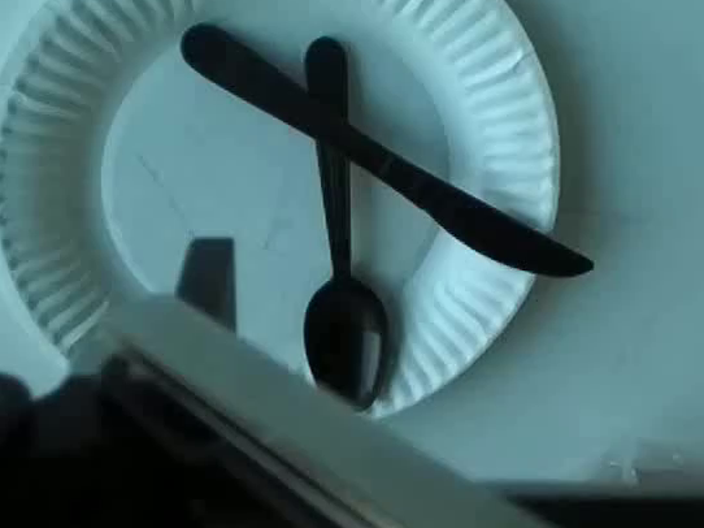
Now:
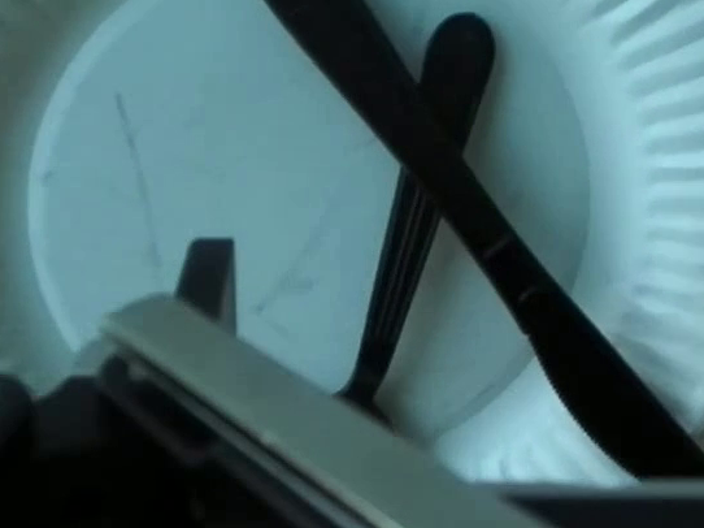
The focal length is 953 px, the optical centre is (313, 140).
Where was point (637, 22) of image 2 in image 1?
[421, 8]
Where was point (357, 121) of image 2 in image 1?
[281, 120]
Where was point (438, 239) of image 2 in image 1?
[353, 173]
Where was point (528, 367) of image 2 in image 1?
[441, 227]
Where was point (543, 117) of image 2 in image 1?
[391, 79]
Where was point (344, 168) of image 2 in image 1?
[282, 151]
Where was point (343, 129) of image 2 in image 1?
[275, 128]
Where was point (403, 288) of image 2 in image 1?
[342, 207]
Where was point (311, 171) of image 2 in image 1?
[265, 158]
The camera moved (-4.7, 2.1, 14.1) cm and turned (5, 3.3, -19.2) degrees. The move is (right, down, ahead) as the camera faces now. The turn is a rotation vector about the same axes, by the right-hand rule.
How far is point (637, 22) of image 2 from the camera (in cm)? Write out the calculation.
Same point in image 1: (421, 8)
Lens distortion: small
With the camera's turn undone = (421, 8) rotated by (-5, -3.3, 19.2) degrees = (389, 124)
Shift in x = 389 − 637 = -248 px
Pixels from centre = 389 − 313 = 76 px
Depth = (focal length × move right − pixels from centre × move ahead) ÷ shift = (953 × (-4.7) − 76 × 14.1) ÷ (-248) = (-4479.1 − 1071.6) ÷ (-248) = -5550.7 ÷ (-248) = 22.4 cm
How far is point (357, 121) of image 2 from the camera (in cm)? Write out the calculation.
Same point in image 1: (281, 120)
Lens distortion: small
With the camera's turn undone = (281, 120) rotated by (-5, -3.3, 19.2) degrees = (221, 183)
Shift in x = 221 − 357 = -136 px
Pixels from centre = 221 − 313 = -92 px
Depth = (focal length × move right − pixels from centre × move ahead) ÷ shift = (953 × (-4.7) − (-92) × 14.1) ÷ (-136) = (-4479.1 − (-1297.2)) ÷ (-136) = -3181.9 ÷ (-136) = 23.4 cm
